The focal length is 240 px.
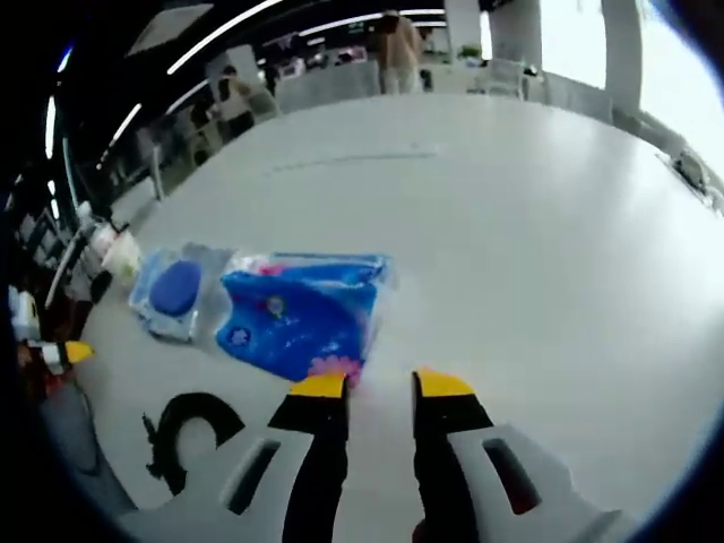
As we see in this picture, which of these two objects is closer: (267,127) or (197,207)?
(197,207)

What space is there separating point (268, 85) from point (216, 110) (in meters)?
1.113

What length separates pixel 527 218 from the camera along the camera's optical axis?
8.07 inches

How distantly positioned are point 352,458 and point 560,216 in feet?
0.946

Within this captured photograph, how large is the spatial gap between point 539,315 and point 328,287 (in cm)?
15.2

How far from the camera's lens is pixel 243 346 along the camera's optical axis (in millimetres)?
160

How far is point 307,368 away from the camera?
0.462 ft

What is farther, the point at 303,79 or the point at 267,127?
the point at 303,79

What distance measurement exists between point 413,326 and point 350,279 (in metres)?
0.053

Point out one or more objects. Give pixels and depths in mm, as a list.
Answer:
- blue printed packet [300,310]: 165 mm

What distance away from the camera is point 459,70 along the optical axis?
207.9cm

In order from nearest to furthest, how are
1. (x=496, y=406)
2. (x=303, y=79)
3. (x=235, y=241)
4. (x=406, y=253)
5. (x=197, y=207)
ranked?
1. (x=496, y=406)
2. (x=406, y=253)
3. (x=235, y=241)
4. (x=197, y=207)
5. (x=303, y=79)

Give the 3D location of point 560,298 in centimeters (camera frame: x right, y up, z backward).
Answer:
(14.6, -2.6, -14.5)

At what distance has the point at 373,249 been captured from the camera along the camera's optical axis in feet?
0.687

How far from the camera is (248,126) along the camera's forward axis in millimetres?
2502

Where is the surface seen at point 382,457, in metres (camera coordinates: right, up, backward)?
(0.005, -0.109, -0.104)

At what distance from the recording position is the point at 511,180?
0.251m

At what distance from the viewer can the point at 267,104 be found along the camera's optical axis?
219.6 centimetres
